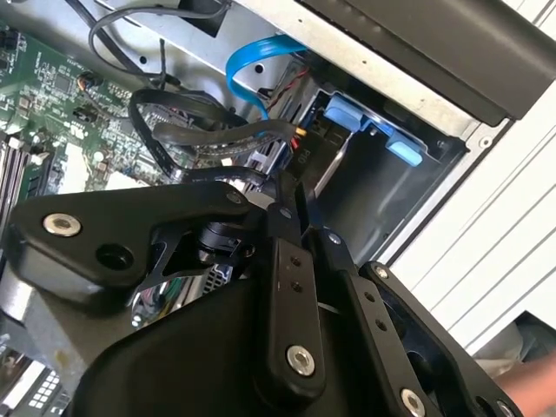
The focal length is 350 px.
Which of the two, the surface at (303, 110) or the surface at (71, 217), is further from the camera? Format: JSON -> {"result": "surface at (303, 110)"}
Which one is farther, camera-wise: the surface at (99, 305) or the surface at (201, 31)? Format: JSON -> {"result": "surface at (201, 31)"}
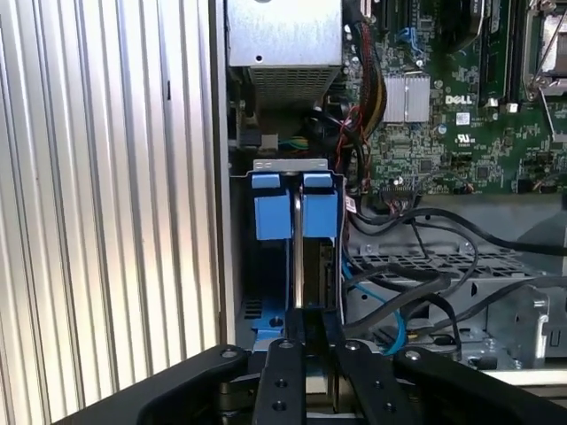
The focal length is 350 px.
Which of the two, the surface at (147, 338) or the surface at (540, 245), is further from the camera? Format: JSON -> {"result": "surface at (147, 338)"}
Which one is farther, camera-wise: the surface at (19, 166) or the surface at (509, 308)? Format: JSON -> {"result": "surface at (19, 166)"}
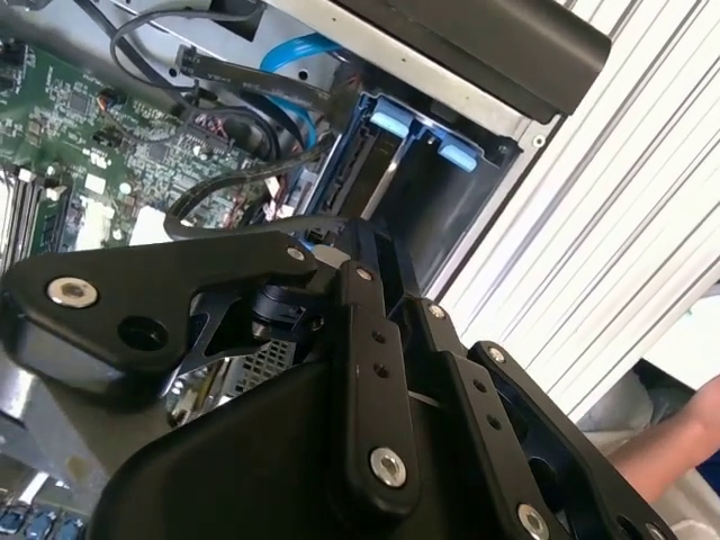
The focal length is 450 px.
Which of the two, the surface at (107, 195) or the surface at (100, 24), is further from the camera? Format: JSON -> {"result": "surface at (107, 195)"}
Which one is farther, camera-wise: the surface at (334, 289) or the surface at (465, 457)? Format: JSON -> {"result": "surface at (334, 289)"}
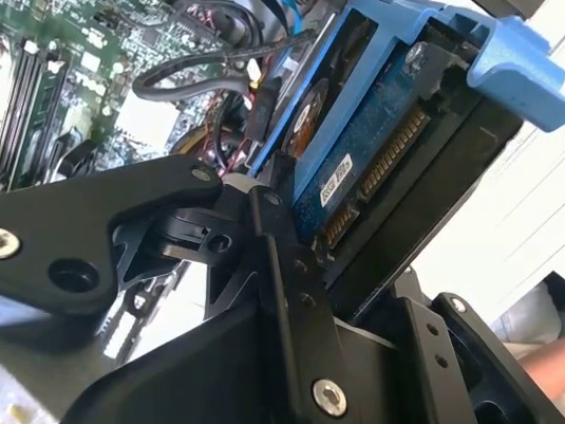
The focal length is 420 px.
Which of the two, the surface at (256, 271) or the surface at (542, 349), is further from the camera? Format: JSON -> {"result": "surface at (542, 349)"}
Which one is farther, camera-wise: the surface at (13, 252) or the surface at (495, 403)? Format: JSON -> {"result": "surface at (495, 403)"}
